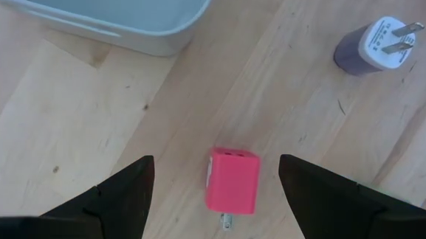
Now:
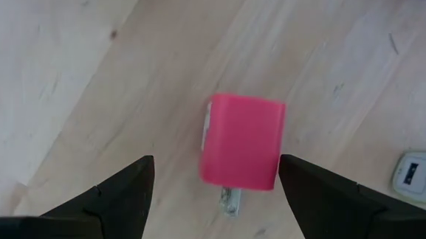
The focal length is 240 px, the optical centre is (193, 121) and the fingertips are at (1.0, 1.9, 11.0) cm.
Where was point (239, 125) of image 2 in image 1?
[229, 172]
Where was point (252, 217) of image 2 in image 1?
[242, 231]
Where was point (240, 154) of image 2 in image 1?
[231, 191]
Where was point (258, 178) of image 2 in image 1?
[243, 206]
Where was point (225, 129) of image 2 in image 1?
[221, 175]
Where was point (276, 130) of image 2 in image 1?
[254, 176]
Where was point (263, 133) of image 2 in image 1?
[245, 178]
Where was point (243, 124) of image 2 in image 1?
[232, 172]
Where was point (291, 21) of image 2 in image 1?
[268, 93]
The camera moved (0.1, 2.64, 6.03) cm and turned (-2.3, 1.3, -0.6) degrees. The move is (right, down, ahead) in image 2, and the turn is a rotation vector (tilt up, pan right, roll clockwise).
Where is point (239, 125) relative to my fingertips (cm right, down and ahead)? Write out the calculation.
Same point in image 1: (229, 172)
Lens distortion: small
Corrected for the turn = (229, 172) rotated by (2.3, -1.3, 0.6) degrees = (223, 162)
Disparity in y = 162 − 125 = 37 px
Pixels from centre = 162 − 121 = 41 px
Depth = (focal length × move down − pixels from centre × move ahead) ÷ disparity = (240 × 2.64 − 41 × 6.03) ÷ 37 = (633.6 − 247.23) ÷ 37 = 386.37 ÷ 37 = 10.4 cm
Right of the camera = (x − centre x) × depth ÷ focal length = (239 − 193) × 10.4 ÷ 240 = 2.0 cm
Down from the camera = (y − centre y) × depth ÷ focal length = (125 − 121) × 10.4 ÷ 240 = 0.2 cm
Offset = (right, down, depth) − fingertips = (2.0, 0.2, 10.4) − (1.0, 1.9, 11.0) = (1.0, -1.7, -0.6) cm
Between the fingers? maybe
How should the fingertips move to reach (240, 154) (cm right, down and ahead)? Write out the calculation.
Same point in image 1: (231, 191)
Lens distortion: small
Corrected for the turn = (231, 191) rotated by (2.3, -1.3, 0.6) degrees = (224, 181)
Disparity in y = 181 − 154 = 27 px
Pixels from centre = 181 − 121 = 60 px
Depth = (focal length × move down − pixels from centre × move ahead) ÷ disparity = (240 × 2.64 − 60 × 6.03) ÷ 27 = (633.6 − 361.8) ÷ 27 = 271.8 ÷ 27 = 10.1 cm
Right of the camera = (x − centre x) × depth ÷ focal length = (240 − 193) × 10.1 ÷ 240 = 2.0 cm
Down from the camera = (y − centre y) × depth ÷ focal length = (154 − 121) × 10.1 ÷ 240 = 1.4 cm
Offset = (right, down, depth) − fingertips = (2.0, 1.4, 10.1) − (1.0, 1.9, 11.0) = (1.0, -0.5, -0.9) cm
Between the fingers? yes
